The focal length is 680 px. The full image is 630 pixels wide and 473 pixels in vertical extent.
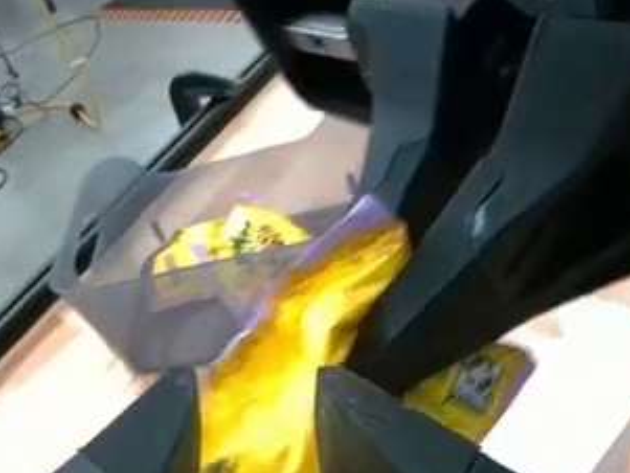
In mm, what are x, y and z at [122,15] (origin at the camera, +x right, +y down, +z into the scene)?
(-1041, -1193, 3602)

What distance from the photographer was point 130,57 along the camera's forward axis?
3.127 metres

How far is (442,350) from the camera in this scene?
0.134 metres

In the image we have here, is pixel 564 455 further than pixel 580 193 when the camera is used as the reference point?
Yes

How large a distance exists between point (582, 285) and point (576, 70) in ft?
0.146

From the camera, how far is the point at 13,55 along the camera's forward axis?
3623 mm

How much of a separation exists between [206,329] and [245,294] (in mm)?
38

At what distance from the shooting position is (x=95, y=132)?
8.721 ft

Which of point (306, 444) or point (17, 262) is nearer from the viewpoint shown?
point (306, 444)

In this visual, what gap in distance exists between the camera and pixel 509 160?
5.07 inches

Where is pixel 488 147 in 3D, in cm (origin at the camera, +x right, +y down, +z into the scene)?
(3.7, -1.9, 15.7)

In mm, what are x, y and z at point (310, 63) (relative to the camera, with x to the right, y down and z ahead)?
(-2, -51, 206)

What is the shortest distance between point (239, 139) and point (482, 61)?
457 millimetres

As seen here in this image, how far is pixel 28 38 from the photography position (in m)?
3.754

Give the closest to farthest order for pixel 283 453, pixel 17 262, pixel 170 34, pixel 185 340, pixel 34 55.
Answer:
pixel 283 453, pixel 185 340, pixel 17 262, pixel 170 34, pixel 34 55

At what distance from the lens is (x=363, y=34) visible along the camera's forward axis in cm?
15.2

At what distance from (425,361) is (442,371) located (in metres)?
0.010

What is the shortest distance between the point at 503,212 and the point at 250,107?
52.2cm

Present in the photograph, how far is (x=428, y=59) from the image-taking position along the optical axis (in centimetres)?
14.2

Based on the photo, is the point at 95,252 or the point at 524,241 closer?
the point at 524,241

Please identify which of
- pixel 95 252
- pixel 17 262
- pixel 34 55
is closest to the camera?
pixel 95 252

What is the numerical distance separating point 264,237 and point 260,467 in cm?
31.4

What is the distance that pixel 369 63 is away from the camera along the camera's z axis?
151 millimetres
